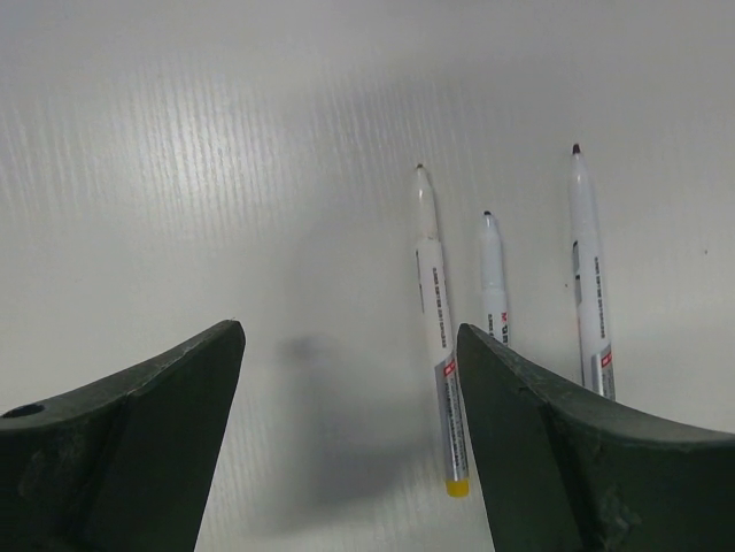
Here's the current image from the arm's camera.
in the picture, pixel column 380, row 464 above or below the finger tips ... below
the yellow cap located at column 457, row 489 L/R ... right
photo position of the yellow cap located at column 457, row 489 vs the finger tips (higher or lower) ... lower
